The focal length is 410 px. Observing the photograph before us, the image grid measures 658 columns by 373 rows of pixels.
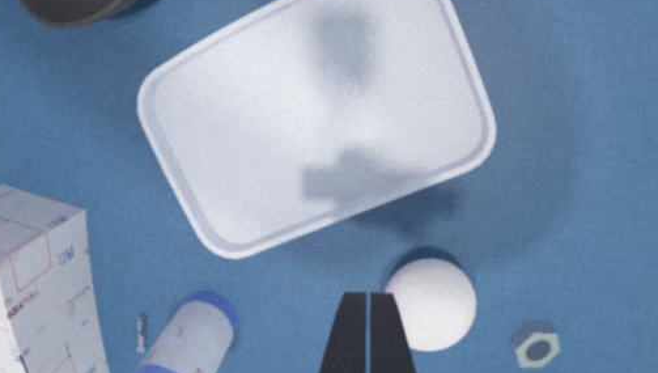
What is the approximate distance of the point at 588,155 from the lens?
8.73 inches

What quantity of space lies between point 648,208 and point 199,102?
31.2 centimetres

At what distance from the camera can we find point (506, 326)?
26.4 cm

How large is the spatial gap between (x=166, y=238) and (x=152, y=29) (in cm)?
14.3

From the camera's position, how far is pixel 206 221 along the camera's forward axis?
260 millimetres

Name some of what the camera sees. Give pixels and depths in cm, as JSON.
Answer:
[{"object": "ball", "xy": [433, 302], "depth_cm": 20.7}, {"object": "tray", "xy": [319, 106], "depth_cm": 23.3}, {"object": "nut", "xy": [539, 350], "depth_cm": 26.0}, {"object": "bolt", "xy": [141, 334], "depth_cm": 29.9}, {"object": "bottle", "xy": [183, 357], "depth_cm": 21.6}]

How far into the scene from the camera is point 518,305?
0.26 m

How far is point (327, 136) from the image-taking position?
9.36 inches

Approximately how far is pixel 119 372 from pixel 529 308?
14.40 inches

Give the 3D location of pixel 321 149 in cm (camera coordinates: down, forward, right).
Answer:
(-2.2, 24.0, -0.5)

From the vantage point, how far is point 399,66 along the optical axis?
0.22 metres

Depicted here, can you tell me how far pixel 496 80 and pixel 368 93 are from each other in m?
0.08

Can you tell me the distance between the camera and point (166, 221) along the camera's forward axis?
27.2 centimetres

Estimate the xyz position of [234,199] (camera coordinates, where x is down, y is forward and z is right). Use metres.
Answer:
(0.008, 0.257, -0.060)

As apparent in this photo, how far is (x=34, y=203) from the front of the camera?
268 mm
